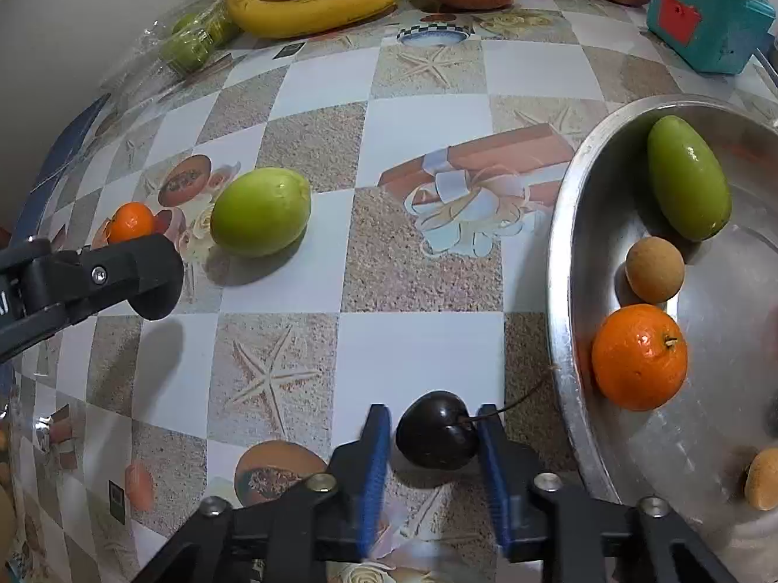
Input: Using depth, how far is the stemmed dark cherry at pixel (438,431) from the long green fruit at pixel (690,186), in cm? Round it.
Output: 14 cm
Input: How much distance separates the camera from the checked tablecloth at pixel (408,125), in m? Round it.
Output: 0.17 m
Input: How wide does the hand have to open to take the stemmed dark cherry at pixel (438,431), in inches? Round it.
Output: 1 in
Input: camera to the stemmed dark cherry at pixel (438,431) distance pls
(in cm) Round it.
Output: 11 cm
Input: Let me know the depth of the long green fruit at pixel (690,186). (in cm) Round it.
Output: 11 cm
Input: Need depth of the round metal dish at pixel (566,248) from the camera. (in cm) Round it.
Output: 11 cm
